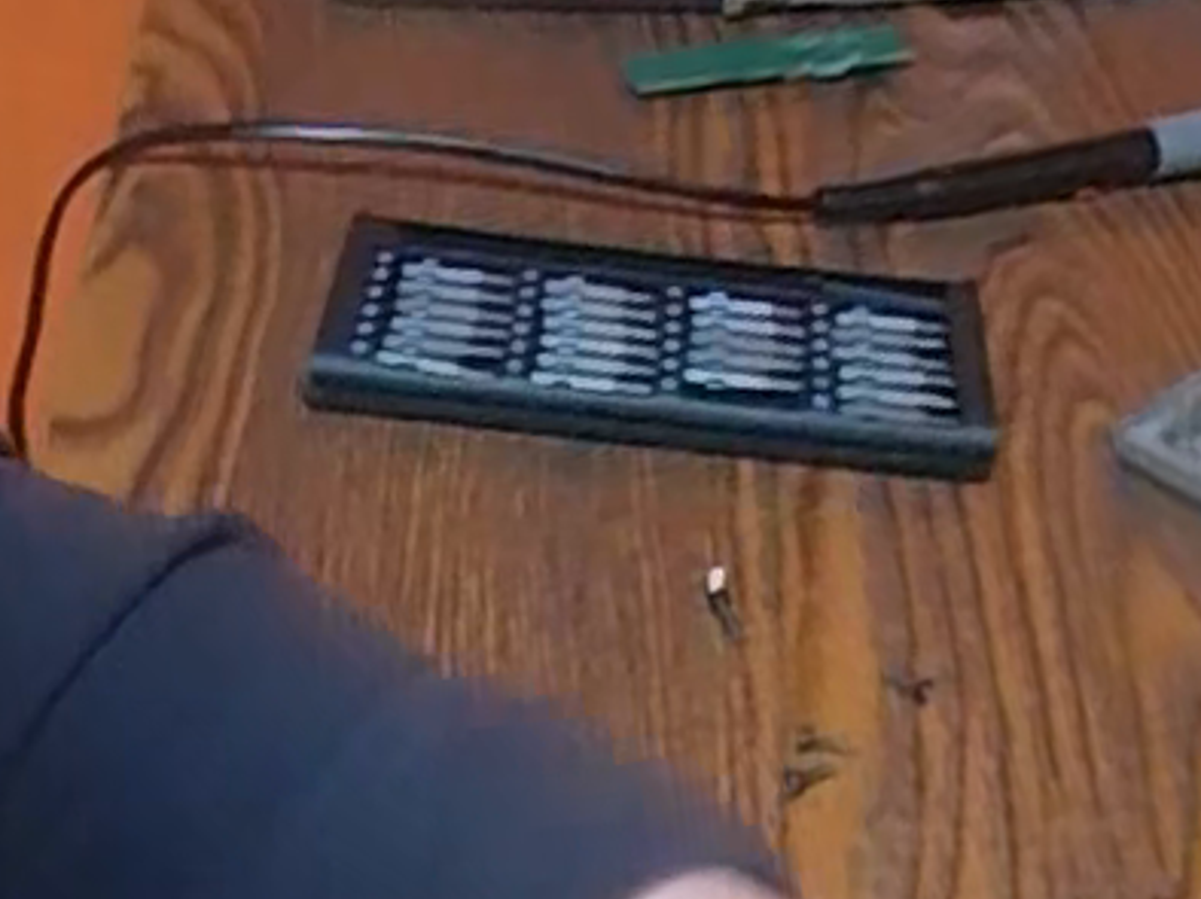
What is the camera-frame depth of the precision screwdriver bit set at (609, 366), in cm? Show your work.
Edges: (318, 321), (994, 397)
Actual size across the line of sight ≈ 16.2 cm
Apparent size = √((994 - 318)² + (397 - 321)²) = 680 px
Focal length ≈ 1900 px
Depth = focal length × actual size / apparent size = 1900 × 16.2 / 680 = 45.3 cm
